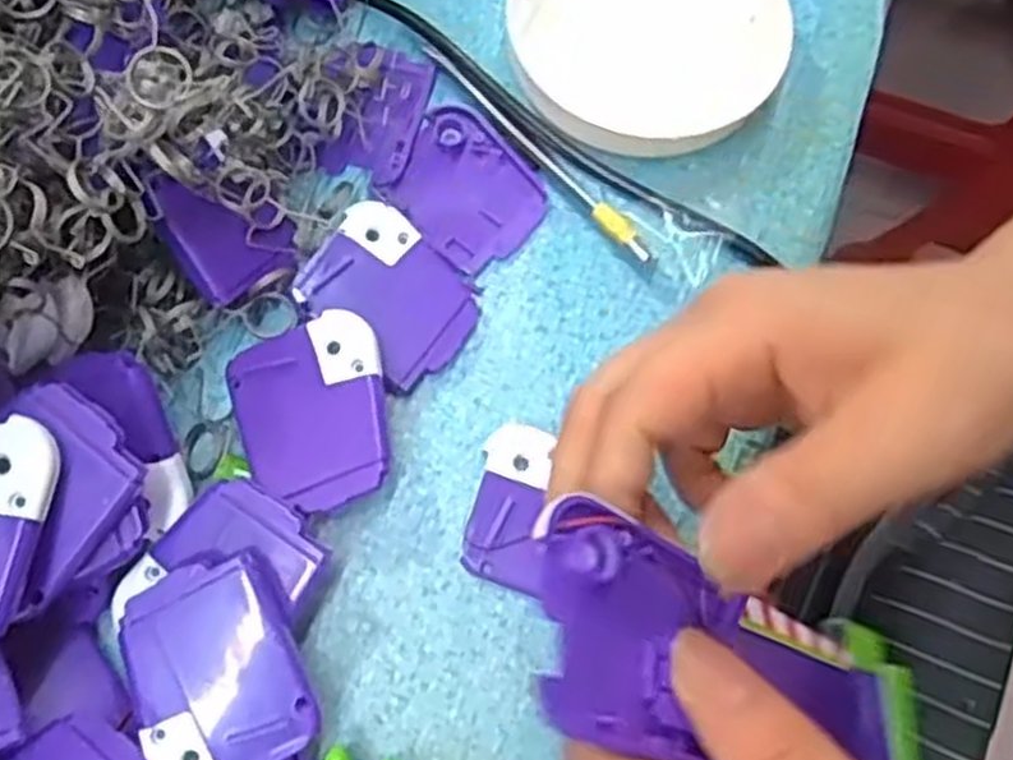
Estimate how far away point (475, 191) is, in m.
0.375
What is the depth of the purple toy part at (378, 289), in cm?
35.8
